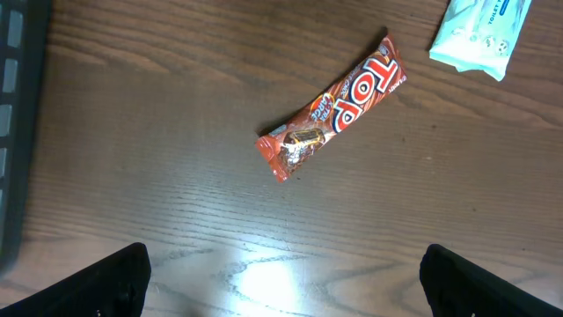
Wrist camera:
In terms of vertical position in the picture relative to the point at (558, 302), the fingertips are further up.
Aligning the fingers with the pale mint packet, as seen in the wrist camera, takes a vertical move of 2 inches up.
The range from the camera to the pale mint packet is 11 inches.
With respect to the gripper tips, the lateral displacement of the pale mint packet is 8 inches right.
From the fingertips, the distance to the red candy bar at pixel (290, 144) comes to 8 inches.
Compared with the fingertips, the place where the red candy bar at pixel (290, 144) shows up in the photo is higher.
